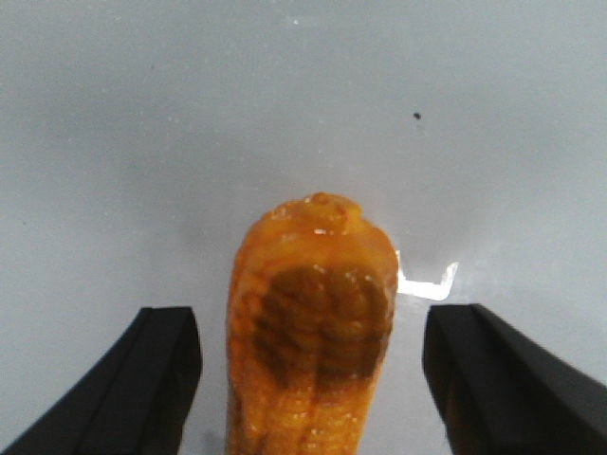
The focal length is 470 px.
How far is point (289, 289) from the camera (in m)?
0.10
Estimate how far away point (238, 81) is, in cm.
13.0
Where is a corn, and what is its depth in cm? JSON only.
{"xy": [313, 288], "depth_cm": 10.4}
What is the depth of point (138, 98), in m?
0.14
